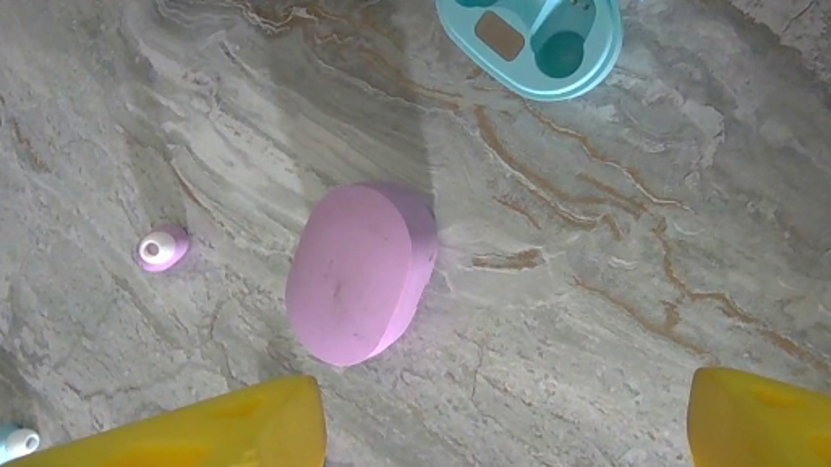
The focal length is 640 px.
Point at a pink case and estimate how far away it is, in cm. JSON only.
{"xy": [365, 252], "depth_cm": 19.1}
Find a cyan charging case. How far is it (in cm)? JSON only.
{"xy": [527, 7], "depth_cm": 17.8}
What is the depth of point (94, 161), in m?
0.271
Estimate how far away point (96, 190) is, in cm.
27.1
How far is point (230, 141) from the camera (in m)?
0.242
